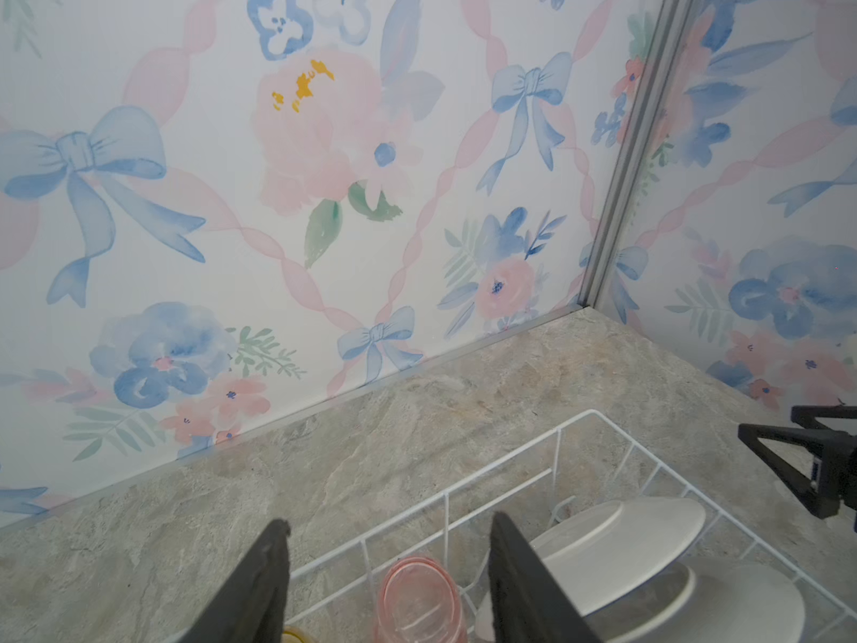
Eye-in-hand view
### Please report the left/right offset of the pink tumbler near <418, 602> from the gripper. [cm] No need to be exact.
3 right

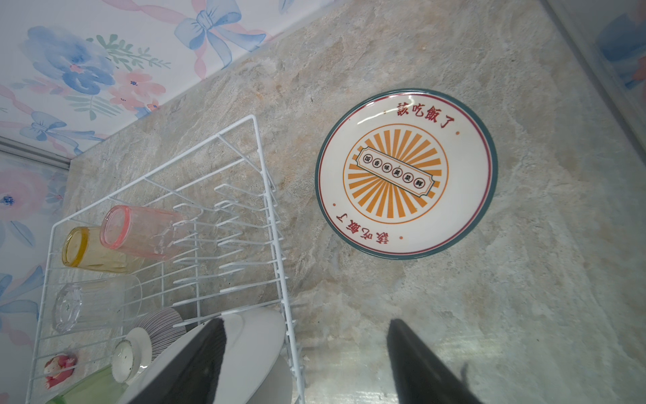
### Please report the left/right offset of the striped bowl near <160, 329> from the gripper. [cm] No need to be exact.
21 left

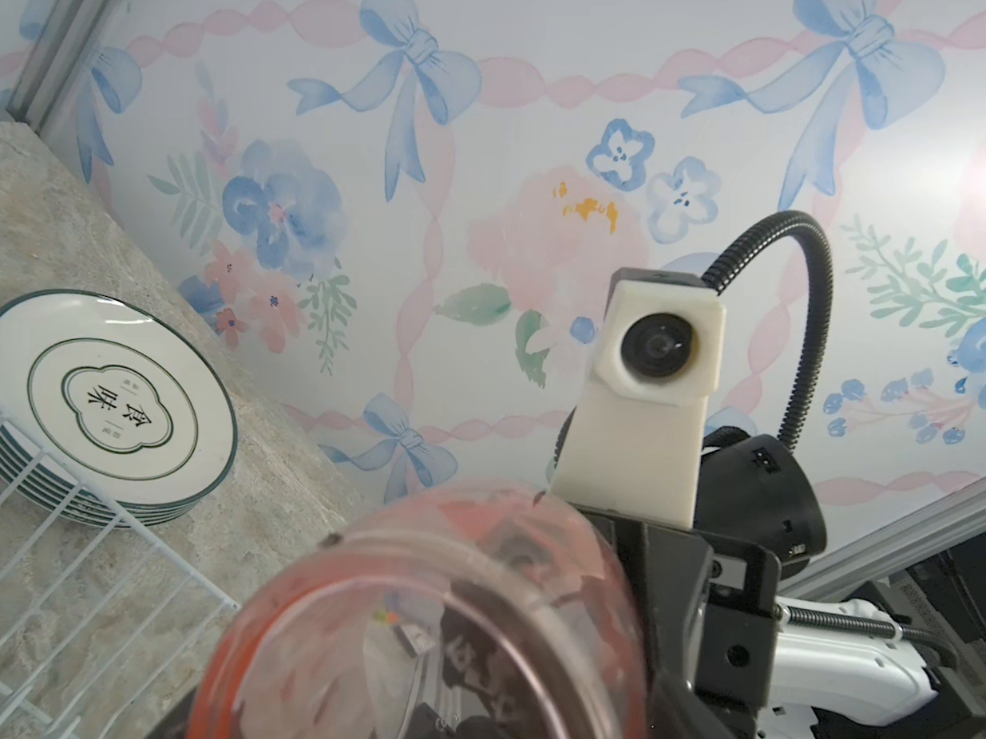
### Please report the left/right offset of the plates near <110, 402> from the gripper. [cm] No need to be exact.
25 left

